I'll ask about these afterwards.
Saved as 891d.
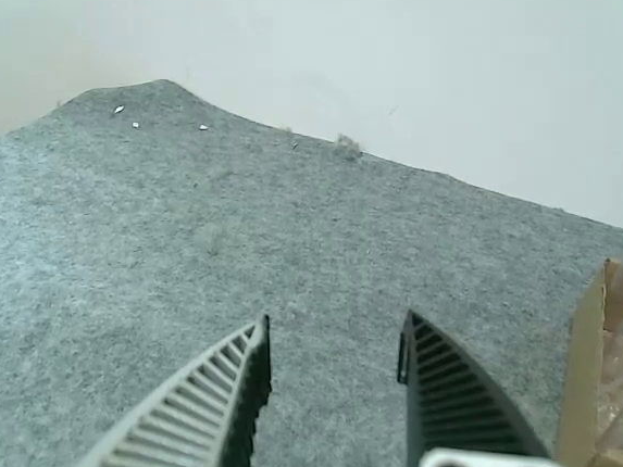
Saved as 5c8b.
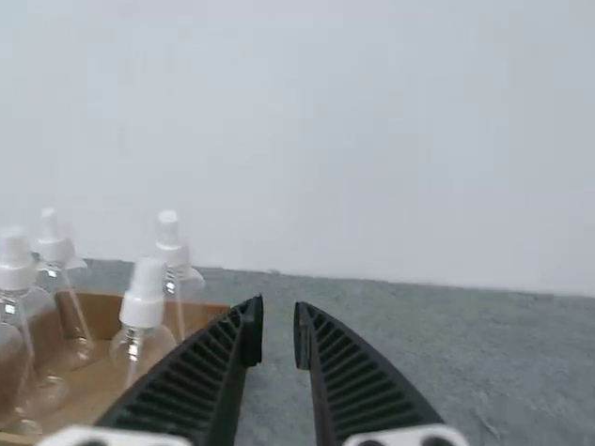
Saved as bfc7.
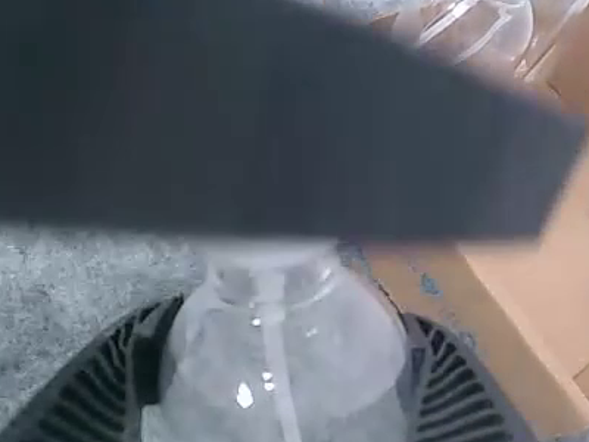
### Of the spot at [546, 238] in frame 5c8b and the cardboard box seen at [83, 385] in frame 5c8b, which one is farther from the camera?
spot at [546, 238] in frame 5c8b

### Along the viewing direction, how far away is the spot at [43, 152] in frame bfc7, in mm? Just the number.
73

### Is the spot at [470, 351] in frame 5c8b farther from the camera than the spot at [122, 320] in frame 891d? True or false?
True

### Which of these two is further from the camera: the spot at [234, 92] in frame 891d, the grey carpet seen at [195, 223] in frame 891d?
spot at [234, 92] in frame 891d

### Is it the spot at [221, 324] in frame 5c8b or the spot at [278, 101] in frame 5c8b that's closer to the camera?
spot at [221, 324] in frame 5c8b

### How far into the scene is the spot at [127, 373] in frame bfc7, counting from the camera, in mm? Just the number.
107

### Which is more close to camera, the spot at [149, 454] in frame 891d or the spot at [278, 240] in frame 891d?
spot at [149, 454] in frame 891d

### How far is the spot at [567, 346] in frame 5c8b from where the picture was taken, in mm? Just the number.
429

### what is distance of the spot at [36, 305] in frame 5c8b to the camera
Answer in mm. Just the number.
301

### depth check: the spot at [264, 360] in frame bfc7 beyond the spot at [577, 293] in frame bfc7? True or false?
False

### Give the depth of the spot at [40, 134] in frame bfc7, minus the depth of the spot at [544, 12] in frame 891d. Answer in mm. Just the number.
-306

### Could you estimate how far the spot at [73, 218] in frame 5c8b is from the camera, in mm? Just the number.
511

